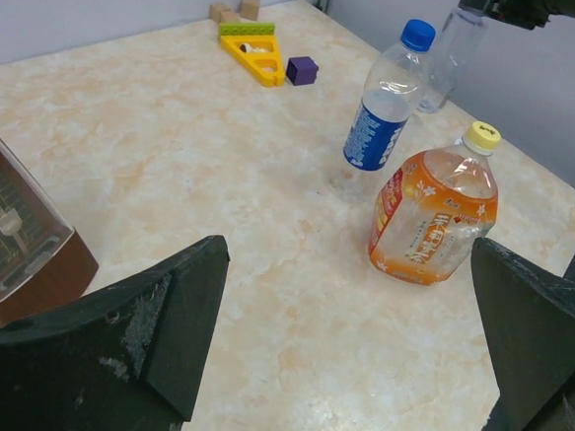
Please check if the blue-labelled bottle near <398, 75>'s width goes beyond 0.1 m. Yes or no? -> No.
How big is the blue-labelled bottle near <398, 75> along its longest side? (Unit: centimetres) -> 17.3 cm.
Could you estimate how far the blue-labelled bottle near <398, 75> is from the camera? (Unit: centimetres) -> 42.3 cm.
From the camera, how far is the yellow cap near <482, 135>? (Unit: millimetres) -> 378 mm.
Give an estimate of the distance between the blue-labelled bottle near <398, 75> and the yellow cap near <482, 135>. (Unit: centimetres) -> 10.6 cm.
